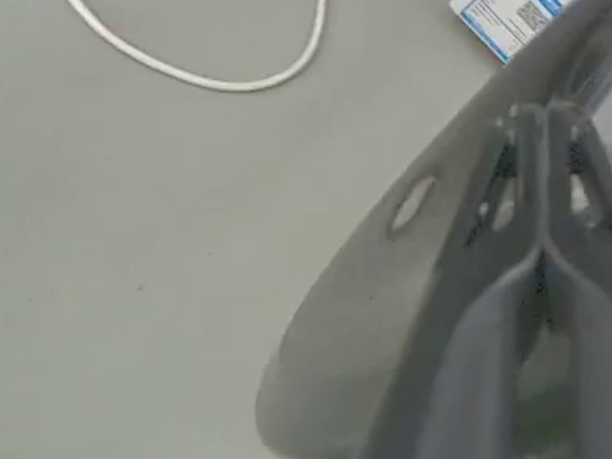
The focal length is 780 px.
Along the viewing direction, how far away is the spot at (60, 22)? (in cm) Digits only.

67.1

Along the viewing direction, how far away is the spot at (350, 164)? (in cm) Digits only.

71.0

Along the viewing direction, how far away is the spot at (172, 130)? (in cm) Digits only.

67.3

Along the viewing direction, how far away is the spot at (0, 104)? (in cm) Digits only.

64.2

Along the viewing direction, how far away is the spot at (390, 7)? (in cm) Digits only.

77.1

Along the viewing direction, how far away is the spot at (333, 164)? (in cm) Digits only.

70.4

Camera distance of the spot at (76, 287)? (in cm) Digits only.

62.4

